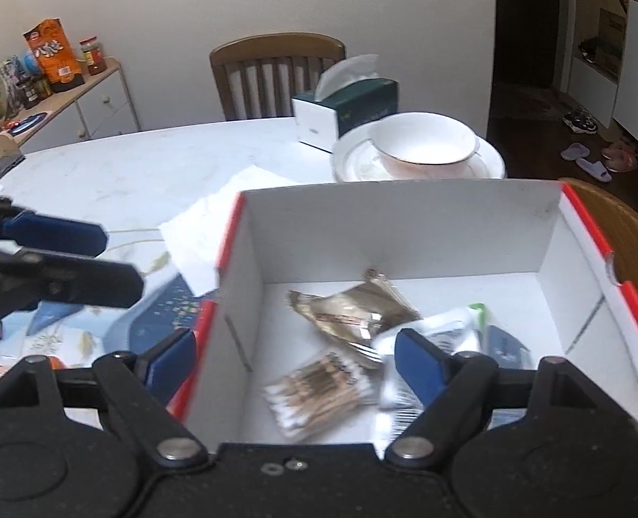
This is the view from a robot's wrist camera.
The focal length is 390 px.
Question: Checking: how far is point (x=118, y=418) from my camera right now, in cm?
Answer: 6.4

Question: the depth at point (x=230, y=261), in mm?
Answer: 267

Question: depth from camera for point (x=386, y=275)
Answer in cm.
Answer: 36.6

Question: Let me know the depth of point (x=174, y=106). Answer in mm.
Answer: 1295

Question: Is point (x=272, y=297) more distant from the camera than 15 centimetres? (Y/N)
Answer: Y.

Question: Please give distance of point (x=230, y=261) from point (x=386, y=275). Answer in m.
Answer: 0.159

